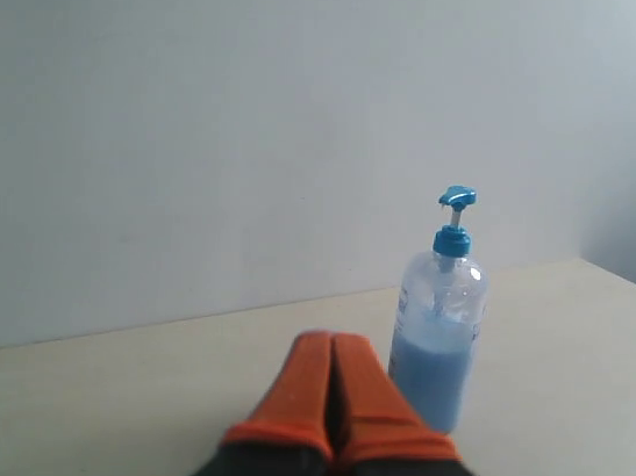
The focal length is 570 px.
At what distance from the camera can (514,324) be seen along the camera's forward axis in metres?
0.832

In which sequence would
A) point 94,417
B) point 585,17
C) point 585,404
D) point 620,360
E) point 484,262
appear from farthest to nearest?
point 484,262
point 585,17
point 620,360
point 585,404
point 94,417

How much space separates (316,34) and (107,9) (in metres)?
0.236

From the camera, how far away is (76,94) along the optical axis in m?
0.601

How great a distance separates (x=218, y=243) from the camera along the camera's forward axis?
0.745m

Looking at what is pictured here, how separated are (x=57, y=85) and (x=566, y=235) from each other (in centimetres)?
88.2

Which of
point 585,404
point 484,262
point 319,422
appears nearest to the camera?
point 319,422

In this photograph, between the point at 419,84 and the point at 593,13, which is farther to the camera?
the point at 593,13

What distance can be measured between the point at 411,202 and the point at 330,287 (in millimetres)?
177

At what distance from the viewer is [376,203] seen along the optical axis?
834 millimetres

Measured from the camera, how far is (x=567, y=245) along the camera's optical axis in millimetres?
1078

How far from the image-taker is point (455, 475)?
0.235 ft

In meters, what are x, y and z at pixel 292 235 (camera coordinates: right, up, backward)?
(-0.035, 0.004, -0.791)

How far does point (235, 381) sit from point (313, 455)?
0.606m

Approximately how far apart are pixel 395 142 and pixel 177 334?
395mm

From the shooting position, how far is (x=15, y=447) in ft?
1.773

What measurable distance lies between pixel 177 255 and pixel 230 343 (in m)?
0.129

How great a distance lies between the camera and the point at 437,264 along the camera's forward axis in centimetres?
56.5

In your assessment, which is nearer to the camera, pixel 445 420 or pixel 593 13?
pixel 445 420

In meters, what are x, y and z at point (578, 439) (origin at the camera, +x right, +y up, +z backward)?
(0.276, -0.214, -0.611)

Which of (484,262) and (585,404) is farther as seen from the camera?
(484,262)

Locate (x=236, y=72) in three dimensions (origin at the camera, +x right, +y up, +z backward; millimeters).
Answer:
(-94, 192, -664)

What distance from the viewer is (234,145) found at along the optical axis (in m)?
0.699
